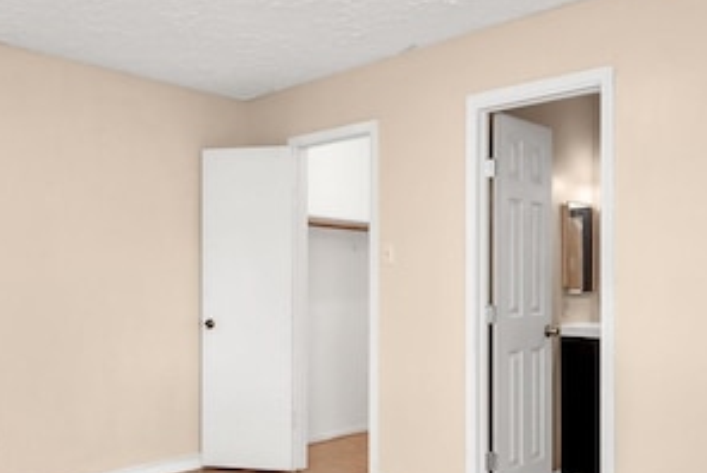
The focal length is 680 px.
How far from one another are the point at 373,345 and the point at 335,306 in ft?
5.01

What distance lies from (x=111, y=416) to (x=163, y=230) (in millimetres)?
1226

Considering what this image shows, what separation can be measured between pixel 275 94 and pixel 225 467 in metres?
2.55

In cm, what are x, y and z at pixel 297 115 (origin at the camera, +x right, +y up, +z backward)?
(-39, 78, -458)

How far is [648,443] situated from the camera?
3.09m

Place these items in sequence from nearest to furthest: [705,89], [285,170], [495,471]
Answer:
[705,89]
[495,471]
[285,170]

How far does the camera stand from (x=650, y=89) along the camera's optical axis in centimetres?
319

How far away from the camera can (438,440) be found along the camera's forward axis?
12.2 ft

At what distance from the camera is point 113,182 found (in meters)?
4.05

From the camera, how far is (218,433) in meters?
4.39

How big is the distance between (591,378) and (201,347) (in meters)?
2.49

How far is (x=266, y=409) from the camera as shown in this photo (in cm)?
438

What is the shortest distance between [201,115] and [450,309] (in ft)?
7.07

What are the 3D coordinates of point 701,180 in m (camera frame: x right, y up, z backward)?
(1.39, 0.21, -3.05)

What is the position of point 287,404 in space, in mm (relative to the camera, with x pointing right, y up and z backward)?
(-439, -1107, -4373)

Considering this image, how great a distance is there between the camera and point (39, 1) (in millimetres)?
3038

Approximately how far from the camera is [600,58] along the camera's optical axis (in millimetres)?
3320

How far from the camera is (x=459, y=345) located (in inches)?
145

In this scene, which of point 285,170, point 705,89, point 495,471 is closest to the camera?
point 705,89

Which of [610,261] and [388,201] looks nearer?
[610,261]

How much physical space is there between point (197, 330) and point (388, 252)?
143cm

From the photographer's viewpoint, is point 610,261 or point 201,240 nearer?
point 610,261

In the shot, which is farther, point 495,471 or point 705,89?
point 495,471
